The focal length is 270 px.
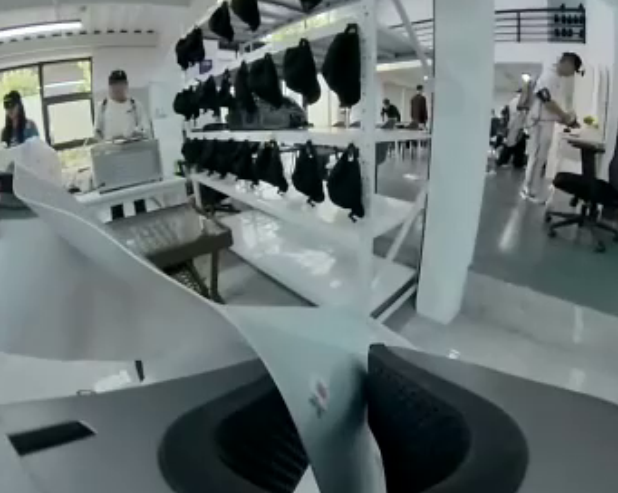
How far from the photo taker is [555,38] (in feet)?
11.371

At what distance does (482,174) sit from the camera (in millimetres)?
1126

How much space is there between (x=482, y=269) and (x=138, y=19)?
17.011 ft

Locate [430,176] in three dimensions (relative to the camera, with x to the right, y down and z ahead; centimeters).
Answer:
(57.2, -32.6, 118.9)

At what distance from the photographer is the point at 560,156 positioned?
184.5 cm

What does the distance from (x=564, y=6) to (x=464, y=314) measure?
302.11 inches

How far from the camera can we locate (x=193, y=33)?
1.553 meters

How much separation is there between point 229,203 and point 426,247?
2.556m

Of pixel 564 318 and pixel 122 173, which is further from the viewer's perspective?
pixel 122 173

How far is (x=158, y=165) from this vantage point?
1629 millimetres

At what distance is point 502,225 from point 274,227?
1.950 m

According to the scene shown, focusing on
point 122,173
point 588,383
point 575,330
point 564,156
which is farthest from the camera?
point 564,156

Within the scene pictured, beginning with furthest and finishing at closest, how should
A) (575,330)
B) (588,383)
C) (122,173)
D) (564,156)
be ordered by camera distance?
(564,156) → (122,173) → (575,330) → (588,383)

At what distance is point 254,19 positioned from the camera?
3.578 ft

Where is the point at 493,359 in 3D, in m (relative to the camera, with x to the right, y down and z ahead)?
(0.873, 0.582, 1.125)

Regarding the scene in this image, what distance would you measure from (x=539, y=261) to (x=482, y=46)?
1279mm

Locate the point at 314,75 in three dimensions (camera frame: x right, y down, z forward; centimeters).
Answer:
(0.4, -64.2, 92.1)

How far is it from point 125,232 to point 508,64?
7255 mm

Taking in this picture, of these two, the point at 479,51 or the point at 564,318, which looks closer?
the point at 479,51

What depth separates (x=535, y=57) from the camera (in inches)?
149.26

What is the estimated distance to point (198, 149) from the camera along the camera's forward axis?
1948 millimetres

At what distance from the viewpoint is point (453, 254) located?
4.134 feet

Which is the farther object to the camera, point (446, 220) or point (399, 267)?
point (399, 267)
